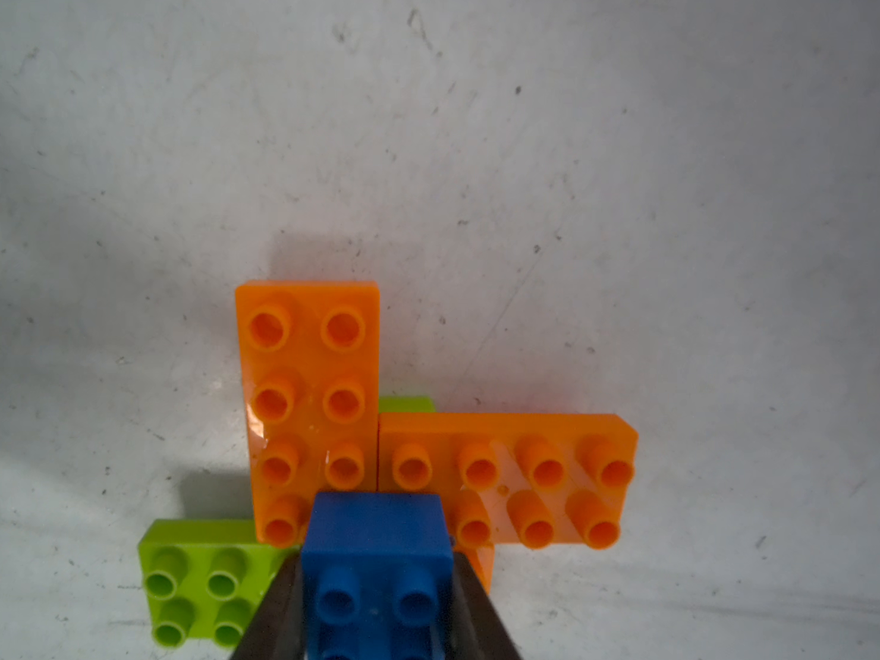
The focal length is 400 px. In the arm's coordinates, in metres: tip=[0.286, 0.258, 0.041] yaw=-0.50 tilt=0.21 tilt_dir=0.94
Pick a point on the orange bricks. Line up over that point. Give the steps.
Orange bricks: at (310, 395)
Spot straight below the gripper: (384, 578)
Error right in the picture ≈ -0.017 m
Error up in the picture ≈ 0.041 m
Picture right, in the arm's axes = (cos(yaw), sin(yaw)) = (cos(-0.50), sin(-0.50)) = (0.878, -0.479)
Picture up, in the arm's axes = (-sin(yaw), cos(yaw)) = (0.479, 0.878)
Move = error right × picture right + error up × picture up = -0.017 × (0.878, -0.479) + 0.041 × (0.479, 0.878) = (0.005, 0.044) m
Target = tip + move = (0.286, 0.258) + (0.005, 0.044) = (0.291, 0.302) m
Length of the move = √(0.005² + 0.044²) = 0.044 m
Lined up before the move (within 0.02 m)? 0.044 ≥ 0.02, so no
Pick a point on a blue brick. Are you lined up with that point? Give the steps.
Blue brick: at (376, 530)
Spot straight below the gripper: (384, 578)
Error right in the picture ≈ -0.002 m
Error up in the picture ≈ 0.016 m
Picture right, in the arm's axes = (cos(yaw), sin(yaw)) = (cos(-0.50), sin(-0.50)) = (0.878, -0.479)
Picture up, in the arm's axes = (-sin(yaw), cos(yaw)) = (0.479, 0.878)
Move = error right × picture right + error up × picture up = -0.002 × (0.878, -0.479) + 0.016 × (0.479, 0.878) = (0.006, 0.015) m
Target = tip + move = (0.286, 0.258) + (0.006, 0.015) = (0.292, 0.273) m
Length of the move = √(0.006² + 0.015²) = 0.016 m
Lined up (within 0.02 m)? 0.016 < 0.02, so yes
